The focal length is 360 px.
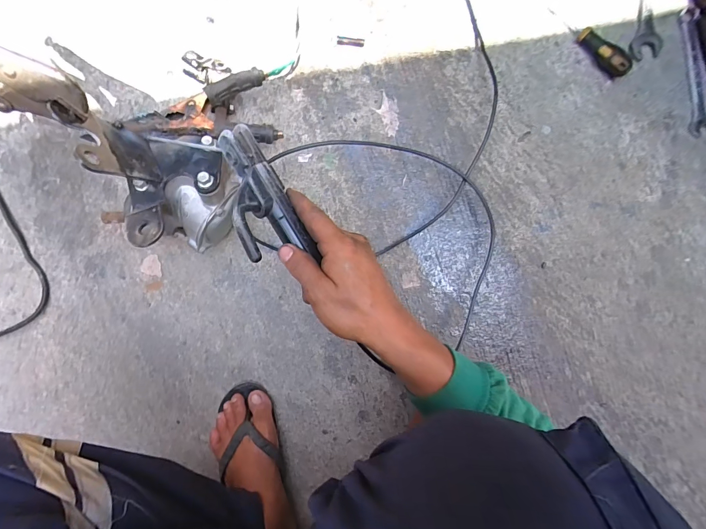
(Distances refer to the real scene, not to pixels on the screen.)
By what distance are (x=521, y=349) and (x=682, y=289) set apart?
0.779 ft

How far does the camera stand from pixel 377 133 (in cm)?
52.0

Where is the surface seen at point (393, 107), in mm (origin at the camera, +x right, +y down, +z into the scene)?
(57, -226, 521)

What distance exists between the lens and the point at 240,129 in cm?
32.0

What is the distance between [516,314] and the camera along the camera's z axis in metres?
0.52

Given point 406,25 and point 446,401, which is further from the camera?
point 406,25

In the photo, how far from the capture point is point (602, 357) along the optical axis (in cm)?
52.0

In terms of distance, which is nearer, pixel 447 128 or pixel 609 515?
pixel 609 515

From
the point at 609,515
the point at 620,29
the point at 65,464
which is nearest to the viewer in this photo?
the point at 609,515

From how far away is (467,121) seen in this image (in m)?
0.52

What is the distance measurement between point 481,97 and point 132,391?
0.69 metres

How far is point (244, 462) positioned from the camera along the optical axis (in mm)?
479

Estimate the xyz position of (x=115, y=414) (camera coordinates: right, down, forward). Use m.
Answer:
(-0.386, 0.243, 0.548)

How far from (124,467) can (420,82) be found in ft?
1.93

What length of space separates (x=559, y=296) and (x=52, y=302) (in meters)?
0.78

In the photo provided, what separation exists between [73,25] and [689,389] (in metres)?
1.07

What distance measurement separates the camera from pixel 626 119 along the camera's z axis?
1.697ft

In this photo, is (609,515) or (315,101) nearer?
(609,515)

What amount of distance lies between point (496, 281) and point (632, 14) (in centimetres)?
40.6

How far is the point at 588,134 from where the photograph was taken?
519 mm

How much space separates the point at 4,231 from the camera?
1.817ft

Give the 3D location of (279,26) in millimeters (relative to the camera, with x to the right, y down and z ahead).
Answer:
(-112, -355, 530)

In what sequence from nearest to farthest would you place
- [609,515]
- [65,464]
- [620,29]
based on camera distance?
[609,515]
[65,464]
[620,29]
